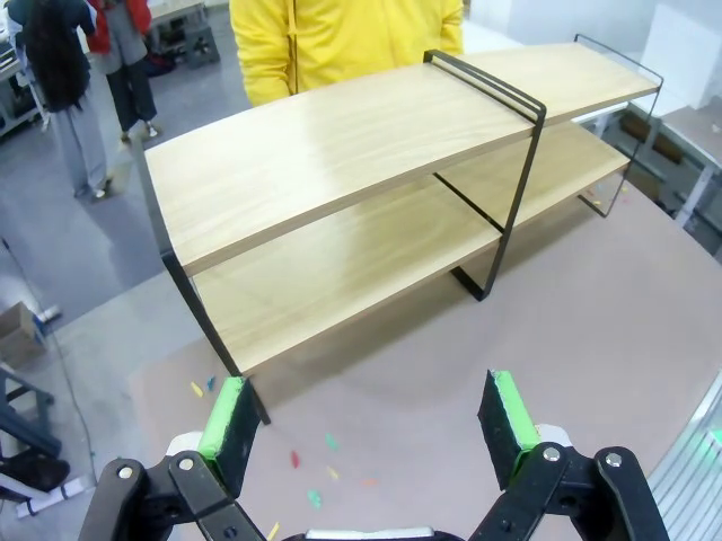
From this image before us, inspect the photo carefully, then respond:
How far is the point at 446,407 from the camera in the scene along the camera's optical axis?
56.6 cm

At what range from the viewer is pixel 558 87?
1.588 feet

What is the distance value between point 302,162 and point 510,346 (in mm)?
447

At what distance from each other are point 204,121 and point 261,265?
8.767 ft

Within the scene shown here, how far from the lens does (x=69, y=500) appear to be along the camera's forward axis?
44.97 inches

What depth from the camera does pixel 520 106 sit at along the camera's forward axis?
42.9 cm

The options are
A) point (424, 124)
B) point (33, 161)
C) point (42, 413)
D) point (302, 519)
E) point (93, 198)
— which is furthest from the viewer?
point (33, 161)

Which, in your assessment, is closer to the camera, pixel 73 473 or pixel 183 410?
pixel 183 410

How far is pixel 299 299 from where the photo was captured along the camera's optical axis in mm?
495

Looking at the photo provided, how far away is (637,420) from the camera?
20.60 inches

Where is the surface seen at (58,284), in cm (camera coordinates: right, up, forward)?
(-165.8, -4.4, 181.1)

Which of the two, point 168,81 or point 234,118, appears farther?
point 168,81

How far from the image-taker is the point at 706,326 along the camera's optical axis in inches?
24.34

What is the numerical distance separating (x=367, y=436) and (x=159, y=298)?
60.15 inches

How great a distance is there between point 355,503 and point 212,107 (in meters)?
3.10

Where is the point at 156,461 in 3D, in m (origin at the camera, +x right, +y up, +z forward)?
(-0.303, -0.274, 0.510)

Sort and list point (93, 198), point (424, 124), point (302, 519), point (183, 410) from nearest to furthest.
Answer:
point (424, 124) < point (302, 519) < point (183, 410) < point (93, 198)

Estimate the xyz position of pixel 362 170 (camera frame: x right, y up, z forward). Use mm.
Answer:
(2, 95, 358)

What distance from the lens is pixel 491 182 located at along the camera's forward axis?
0.63 m

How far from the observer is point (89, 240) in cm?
200.3

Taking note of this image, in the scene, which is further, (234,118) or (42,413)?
(42,413)

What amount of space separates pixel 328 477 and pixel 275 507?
8.5cm

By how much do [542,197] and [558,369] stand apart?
0.908ft
